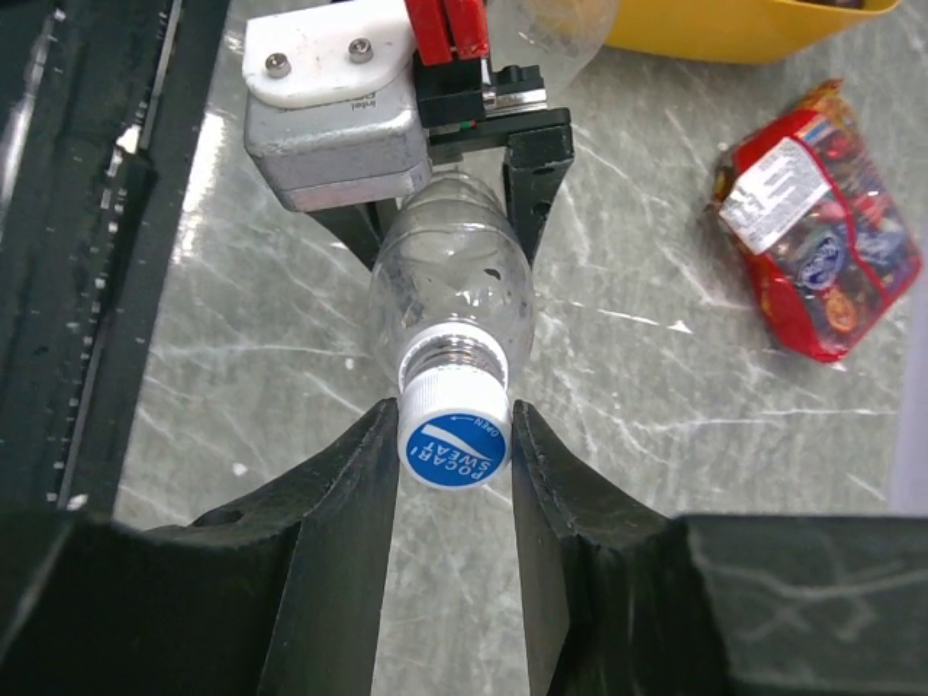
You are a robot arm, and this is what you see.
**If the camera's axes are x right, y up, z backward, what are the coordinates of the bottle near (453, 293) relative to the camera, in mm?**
(-6, 15, -171)

